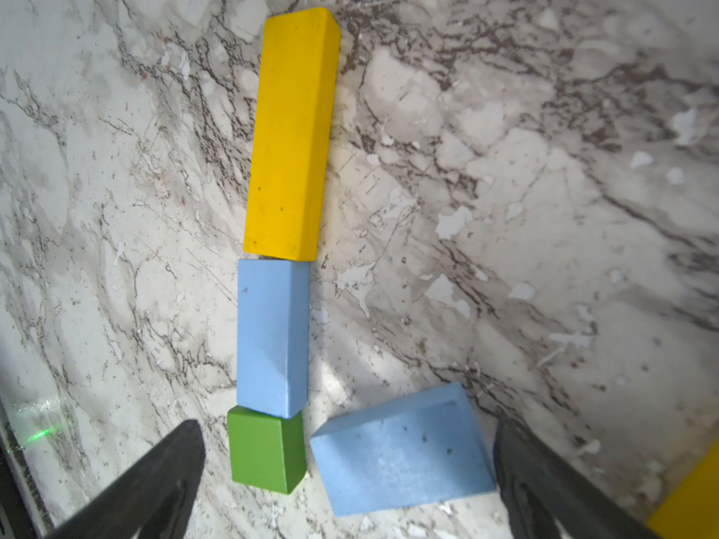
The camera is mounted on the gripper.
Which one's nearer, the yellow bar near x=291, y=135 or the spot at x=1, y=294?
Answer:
The yellow bar near x=291, y=135.
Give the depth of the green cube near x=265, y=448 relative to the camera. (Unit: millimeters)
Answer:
126 mm.
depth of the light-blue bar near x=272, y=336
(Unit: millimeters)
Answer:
124 mm.
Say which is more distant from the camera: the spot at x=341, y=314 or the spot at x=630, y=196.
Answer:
The spot at x=341, y=314.
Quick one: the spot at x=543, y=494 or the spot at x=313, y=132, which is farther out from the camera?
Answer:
The spot at x=313, y=132.
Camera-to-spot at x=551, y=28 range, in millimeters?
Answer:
100 mm.
